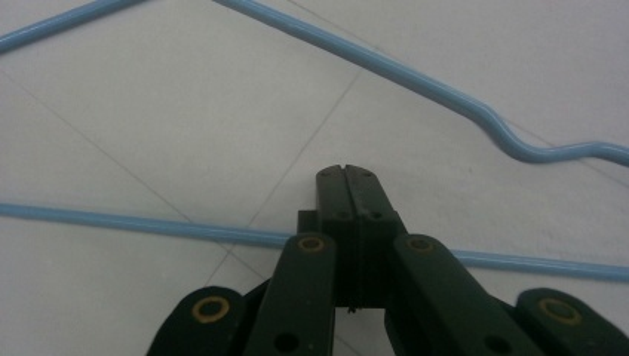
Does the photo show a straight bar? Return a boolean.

True

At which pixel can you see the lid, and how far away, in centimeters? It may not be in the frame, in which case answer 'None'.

None

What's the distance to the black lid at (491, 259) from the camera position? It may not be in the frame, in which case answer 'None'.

None

